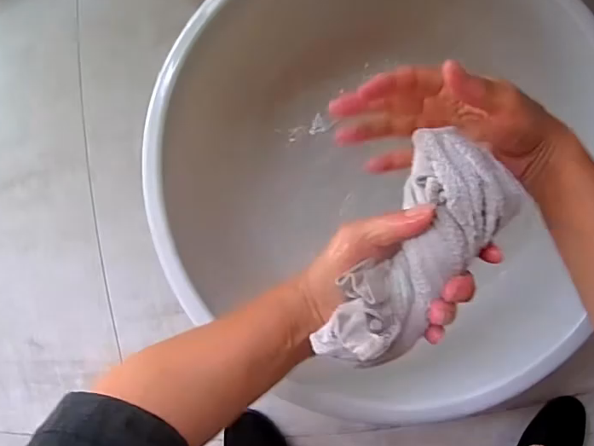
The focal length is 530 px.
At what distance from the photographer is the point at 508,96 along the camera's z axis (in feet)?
0.956

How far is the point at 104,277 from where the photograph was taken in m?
0.683

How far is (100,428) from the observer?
281 millimetres

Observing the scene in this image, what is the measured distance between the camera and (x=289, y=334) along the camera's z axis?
34.1 centimetres

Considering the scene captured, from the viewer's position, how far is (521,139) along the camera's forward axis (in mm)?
313

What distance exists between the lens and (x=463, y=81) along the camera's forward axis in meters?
0.280

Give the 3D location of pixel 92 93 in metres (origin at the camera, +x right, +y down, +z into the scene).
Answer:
(-0.282, -0.175, 0.667)

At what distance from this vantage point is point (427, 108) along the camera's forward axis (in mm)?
343

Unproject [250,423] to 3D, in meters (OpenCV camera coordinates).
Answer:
(-0.061, 0.255, 0.634)

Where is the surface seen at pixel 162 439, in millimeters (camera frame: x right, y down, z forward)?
(-83, 131, 292)

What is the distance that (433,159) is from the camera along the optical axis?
30.3cm

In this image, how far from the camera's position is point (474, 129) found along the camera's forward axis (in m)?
0.337
